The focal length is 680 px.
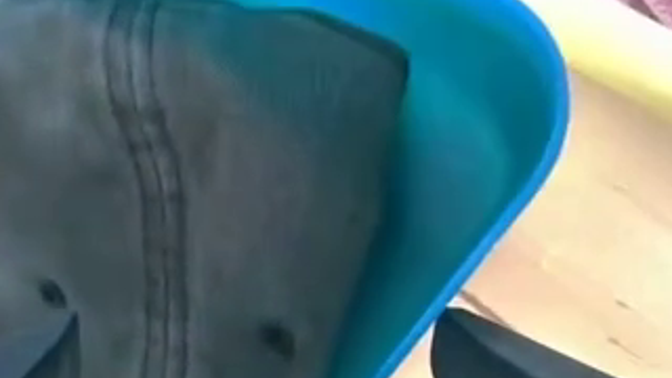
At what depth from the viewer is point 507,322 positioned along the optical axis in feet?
0.54

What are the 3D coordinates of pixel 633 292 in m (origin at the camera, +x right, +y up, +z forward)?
(0.063, -0.023, 0.160)

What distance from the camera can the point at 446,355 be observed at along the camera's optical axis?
0.342 ft

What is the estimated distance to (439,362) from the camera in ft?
0.35

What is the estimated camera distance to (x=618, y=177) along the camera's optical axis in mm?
163

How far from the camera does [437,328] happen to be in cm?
10.9

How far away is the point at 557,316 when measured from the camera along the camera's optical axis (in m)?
0.16

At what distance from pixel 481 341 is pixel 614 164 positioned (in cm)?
8.4

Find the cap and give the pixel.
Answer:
(22,171)

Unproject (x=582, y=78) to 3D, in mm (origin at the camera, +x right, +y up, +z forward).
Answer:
(54, 24, 168)

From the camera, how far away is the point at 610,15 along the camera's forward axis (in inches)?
6.57

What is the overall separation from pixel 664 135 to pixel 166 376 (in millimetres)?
118

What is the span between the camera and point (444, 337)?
0.346 ft
